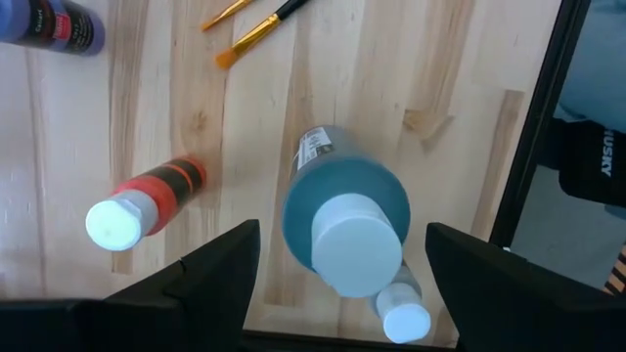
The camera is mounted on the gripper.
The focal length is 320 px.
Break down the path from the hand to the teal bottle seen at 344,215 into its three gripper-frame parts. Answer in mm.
left: 1mm; up: 10mm; back: 6mm
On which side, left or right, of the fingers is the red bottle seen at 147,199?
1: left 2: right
1
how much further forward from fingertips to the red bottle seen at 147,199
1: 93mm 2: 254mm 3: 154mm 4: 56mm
4
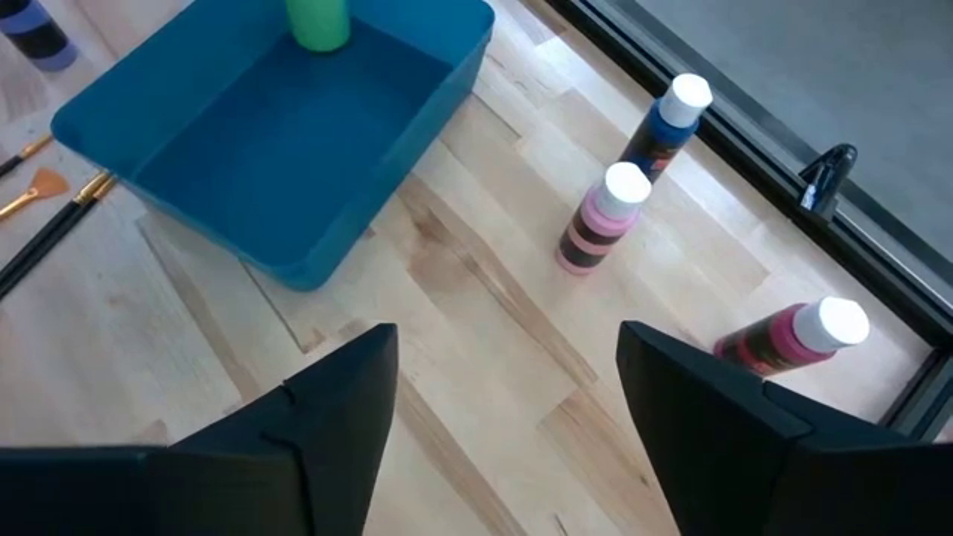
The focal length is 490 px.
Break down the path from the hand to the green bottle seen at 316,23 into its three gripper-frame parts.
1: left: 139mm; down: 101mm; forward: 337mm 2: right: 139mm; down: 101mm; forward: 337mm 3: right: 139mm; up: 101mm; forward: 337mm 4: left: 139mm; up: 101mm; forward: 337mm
4
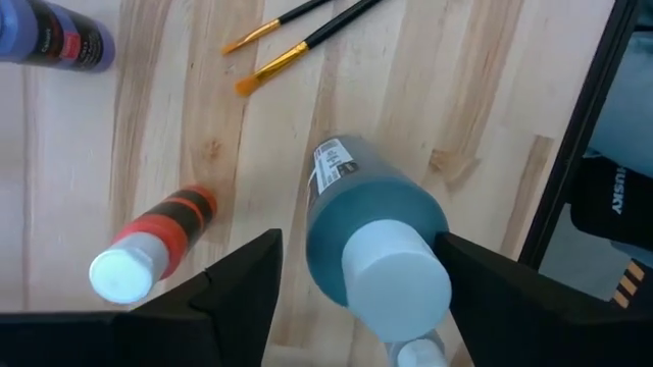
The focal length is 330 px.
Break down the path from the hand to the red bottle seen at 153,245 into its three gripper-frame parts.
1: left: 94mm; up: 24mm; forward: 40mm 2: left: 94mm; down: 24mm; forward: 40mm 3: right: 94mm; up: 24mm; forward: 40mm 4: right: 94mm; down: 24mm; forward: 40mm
2
